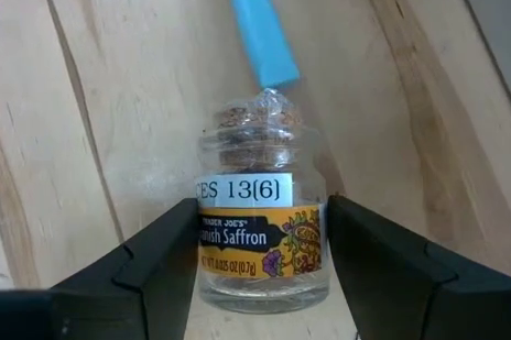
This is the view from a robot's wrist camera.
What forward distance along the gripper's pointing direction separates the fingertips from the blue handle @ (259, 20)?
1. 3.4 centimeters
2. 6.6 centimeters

1

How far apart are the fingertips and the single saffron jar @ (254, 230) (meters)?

0.017 meters.

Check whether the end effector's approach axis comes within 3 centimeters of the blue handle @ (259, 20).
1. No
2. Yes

1

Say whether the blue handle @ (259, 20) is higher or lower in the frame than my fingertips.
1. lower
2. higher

2

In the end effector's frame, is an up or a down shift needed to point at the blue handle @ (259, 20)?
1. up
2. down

1

